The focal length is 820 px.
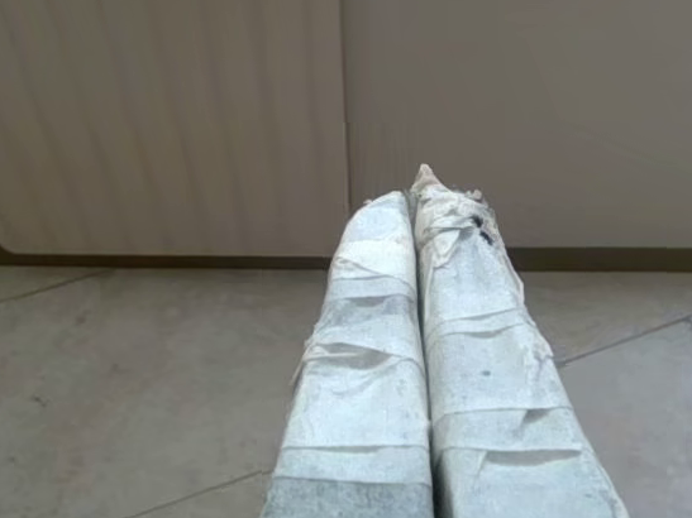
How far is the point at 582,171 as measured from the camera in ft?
2.676

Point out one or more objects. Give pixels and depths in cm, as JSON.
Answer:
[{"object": "floor tiles", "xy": [39, 406], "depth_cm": 84.1}]

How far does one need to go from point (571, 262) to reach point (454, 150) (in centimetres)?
21.8

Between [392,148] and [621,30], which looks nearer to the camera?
[621,30]

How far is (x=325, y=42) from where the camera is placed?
0.702 meters

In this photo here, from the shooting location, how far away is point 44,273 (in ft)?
3.168

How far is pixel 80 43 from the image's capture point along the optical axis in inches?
28.20

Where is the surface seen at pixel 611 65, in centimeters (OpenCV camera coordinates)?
(23.5, -17.2, 72.0)

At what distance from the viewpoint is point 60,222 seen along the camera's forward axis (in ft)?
2.912

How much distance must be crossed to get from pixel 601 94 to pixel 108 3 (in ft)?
1.461

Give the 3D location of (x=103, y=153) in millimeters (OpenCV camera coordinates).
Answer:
(-245, -105, 810)

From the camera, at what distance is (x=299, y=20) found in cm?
68.7

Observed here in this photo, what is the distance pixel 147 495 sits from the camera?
0.765m

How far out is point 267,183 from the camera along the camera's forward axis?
827mm

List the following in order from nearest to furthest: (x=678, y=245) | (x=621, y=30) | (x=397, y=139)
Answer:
1. (x=621, y=30)
2. (x=397, y=139)
3. (x=678, y=245)

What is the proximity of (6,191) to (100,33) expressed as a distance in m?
0.243

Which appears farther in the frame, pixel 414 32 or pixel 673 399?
pixel 673 399

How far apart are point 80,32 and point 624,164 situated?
530 millimetres
